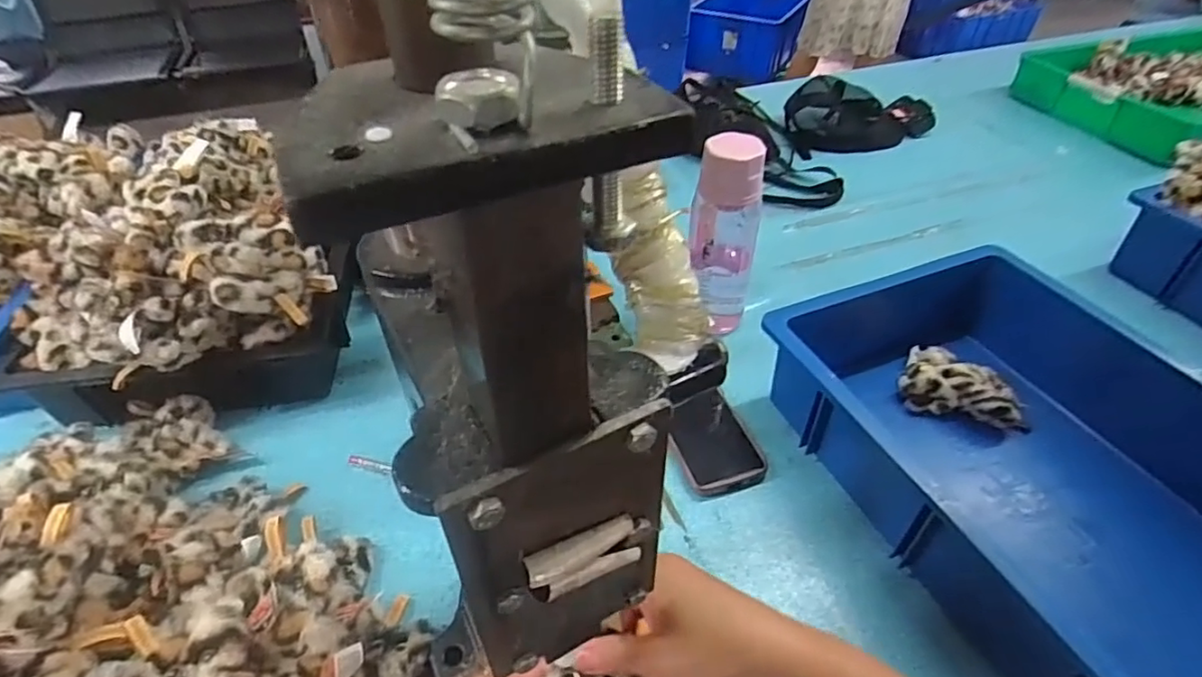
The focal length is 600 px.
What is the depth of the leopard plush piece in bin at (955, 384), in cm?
62.5
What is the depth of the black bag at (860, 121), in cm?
115.7
